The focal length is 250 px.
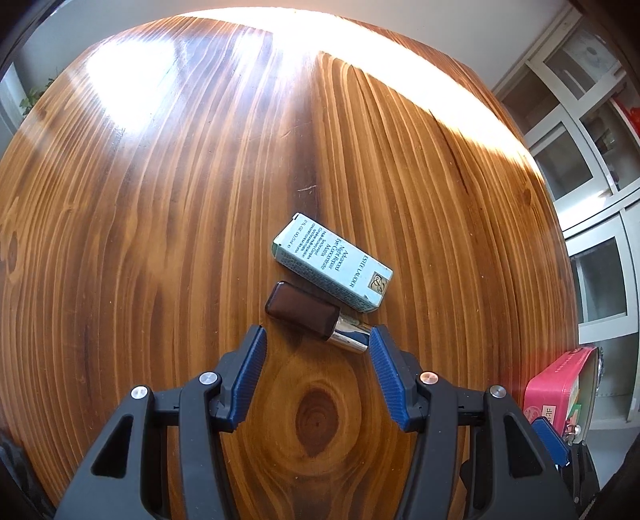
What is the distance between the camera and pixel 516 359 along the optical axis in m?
0.17

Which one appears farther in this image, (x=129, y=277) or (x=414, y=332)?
(x=414, y=332)

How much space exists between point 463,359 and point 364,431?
9.4cm

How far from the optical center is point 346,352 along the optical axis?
0.14m

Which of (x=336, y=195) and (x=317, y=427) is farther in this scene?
(x=336, y=195)

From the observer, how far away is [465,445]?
0.446 ft

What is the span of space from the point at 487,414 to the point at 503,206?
258 mm

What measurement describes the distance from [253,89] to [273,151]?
9.0 centimetres

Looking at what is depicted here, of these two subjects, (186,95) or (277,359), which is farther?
(186,95)

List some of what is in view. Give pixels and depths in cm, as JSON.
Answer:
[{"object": "brown bottle", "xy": [302, 310], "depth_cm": 12.2}, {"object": "teal carton", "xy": [334, 266], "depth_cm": 12.7}]

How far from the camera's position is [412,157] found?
197 millimetres

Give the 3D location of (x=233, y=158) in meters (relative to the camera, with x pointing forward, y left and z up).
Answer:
(0.159, 0.060, 0.079)

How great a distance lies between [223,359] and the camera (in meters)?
0.09

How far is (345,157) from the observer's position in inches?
7.05

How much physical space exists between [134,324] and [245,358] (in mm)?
88

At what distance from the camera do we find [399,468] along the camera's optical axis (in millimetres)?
123

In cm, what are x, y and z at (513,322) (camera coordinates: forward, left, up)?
(17.7, -19.2, -5.4)

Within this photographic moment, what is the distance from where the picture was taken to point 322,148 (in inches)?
6.96
